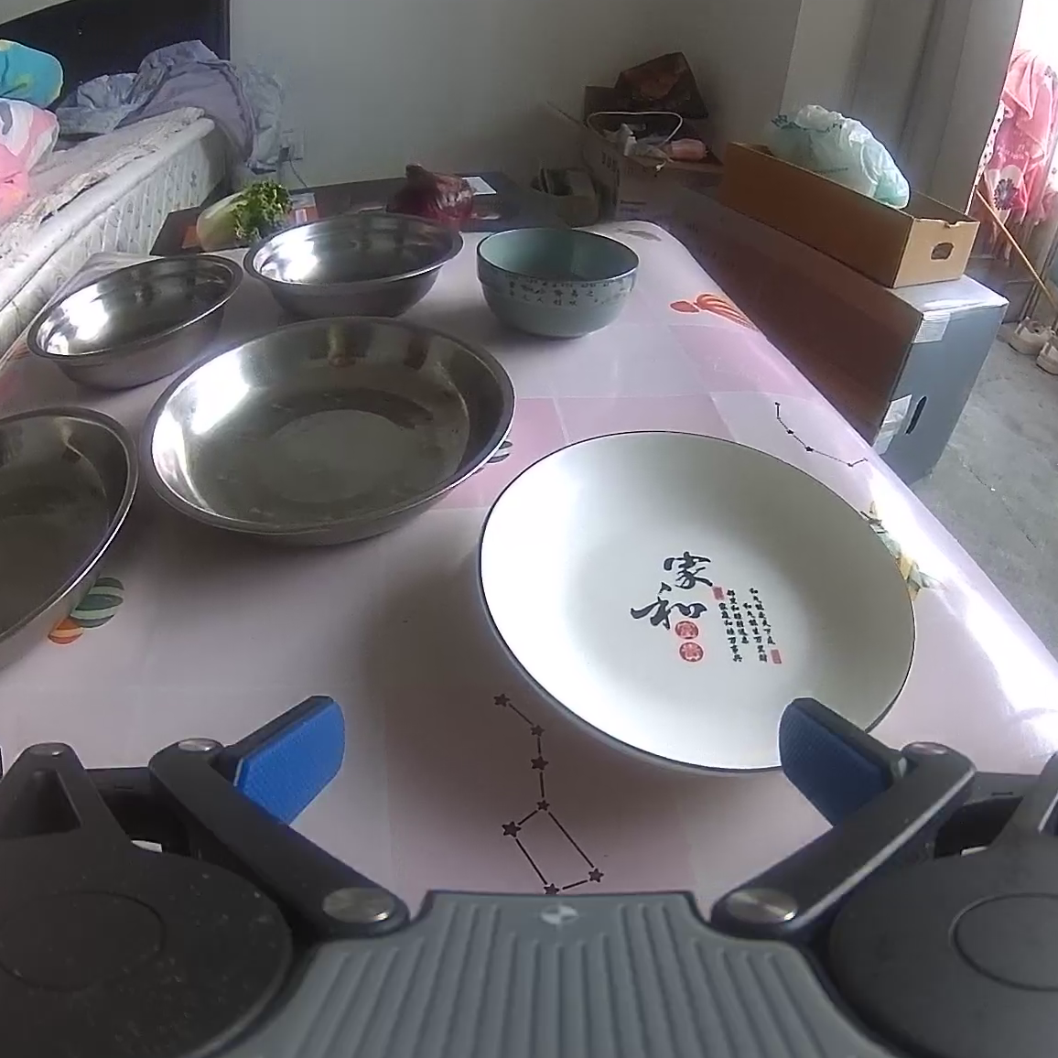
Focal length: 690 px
### From this photo, how wide is the bowls? Roughly is fine.
11 centimeters

### What's the camera's distance to the cardboard box? Roughly is fine.
91 centimeters

### Distance between the cardboard box @ (845,209) and the white plate @ (697,601) please
Roughly is fine.
90 centimeters

